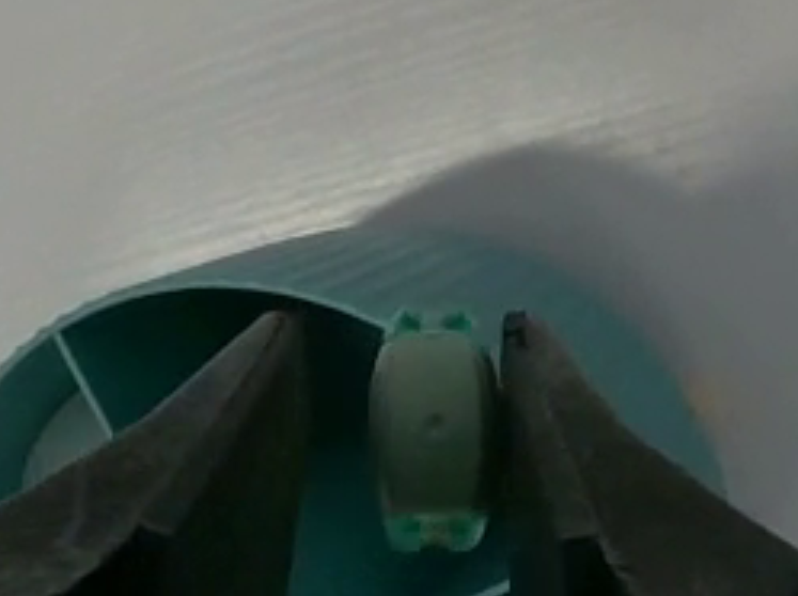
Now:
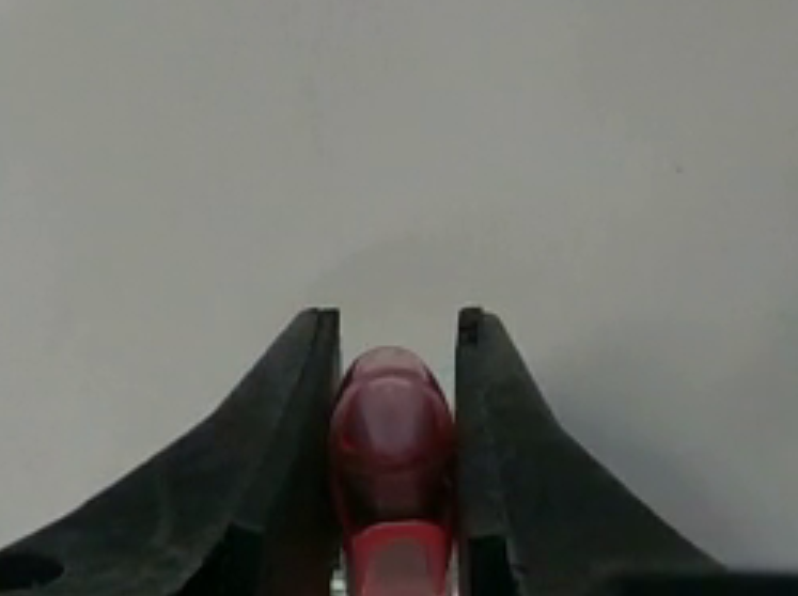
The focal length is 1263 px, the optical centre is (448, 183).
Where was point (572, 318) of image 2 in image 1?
[720, 81]
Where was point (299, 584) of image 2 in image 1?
on the gripper
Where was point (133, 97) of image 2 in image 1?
out of view
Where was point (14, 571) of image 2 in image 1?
on the gripper
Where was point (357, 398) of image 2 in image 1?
on the gripper
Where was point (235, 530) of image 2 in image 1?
on the gripper
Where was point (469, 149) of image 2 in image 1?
out of view
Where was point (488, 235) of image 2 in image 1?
out of view
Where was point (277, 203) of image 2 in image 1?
out of view
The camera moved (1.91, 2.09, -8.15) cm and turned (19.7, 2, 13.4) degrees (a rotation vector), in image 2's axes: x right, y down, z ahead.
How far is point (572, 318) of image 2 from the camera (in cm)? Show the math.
In image 1: (720, 81)
Lens distortion: small
With the camera's turn undone = (720, 81) rotated by (-19.7, -2, -13.4) degrees = (700, 461)
Disparity in y = 461 - 318 = 143 px
Pixels from centre = 461 - 183 = 278 px
Depth = (focal length * move down - pixels from centre * move ahead) / disparity = (1263 * 2.09 - 278 * (-8.15)) / 143 = (2639.67 - (-2265.7)) / 143 = 4905.37 / 143 = 34.3 cm
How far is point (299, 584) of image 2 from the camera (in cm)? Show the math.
In image 1: it moves with the camera, so can't triangulate
Depth by eye: about 9.7 cm
